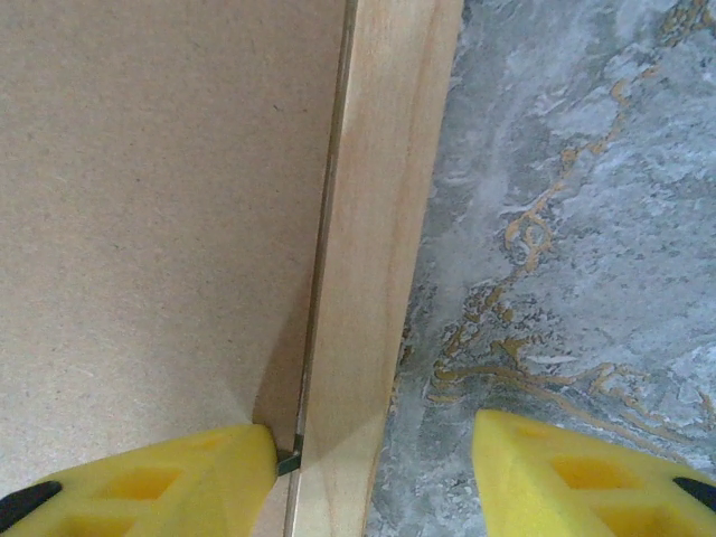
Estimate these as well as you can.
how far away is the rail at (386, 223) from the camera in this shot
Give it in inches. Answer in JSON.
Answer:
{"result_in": 2.9}
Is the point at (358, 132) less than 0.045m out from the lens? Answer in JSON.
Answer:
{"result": false}
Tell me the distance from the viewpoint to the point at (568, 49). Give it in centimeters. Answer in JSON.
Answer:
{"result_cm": 7.7}
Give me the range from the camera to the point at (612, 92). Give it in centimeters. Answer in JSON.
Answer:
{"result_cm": 7.9}
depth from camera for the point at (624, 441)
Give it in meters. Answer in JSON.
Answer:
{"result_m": 0.102}
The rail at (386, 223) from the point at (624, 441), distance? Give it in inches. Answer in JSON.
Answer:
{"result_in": 3.2}
